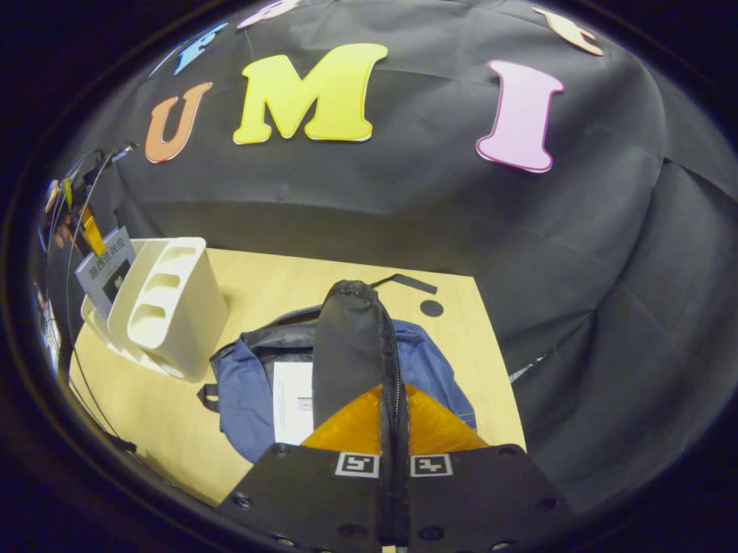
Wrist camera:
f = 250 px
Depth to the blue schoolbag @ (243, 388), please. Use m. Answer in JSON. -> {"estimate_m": 0.326}
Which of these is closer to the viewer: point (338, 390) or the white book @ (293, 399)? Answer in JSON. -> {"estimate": "point (338, 390)"}
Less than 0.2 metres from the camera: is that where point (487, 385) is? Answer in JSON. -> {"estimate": false}
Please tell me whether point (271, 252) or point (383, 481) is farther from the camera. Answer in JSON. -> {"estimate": "point (271, 252)"}
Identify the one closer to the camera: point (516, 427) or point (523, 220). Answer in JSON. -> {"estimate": "point (516, 427)"}
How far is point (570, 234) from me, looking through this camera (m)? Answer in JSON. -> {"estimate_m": 0.464}
